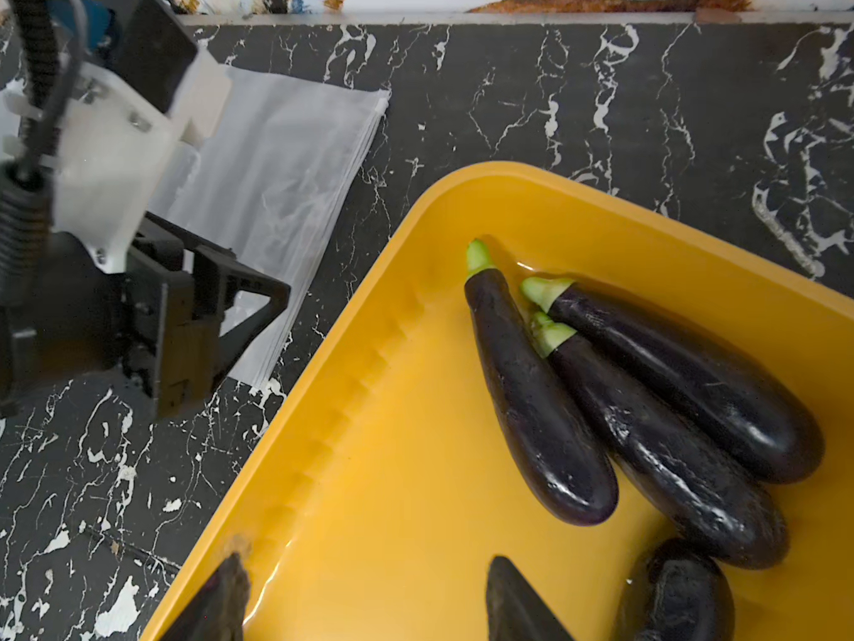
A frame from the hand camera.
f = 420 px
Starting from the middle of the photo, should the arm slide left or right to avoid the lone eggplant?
left

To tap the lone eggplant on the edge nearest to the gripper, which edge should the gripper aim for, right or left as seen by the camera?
left

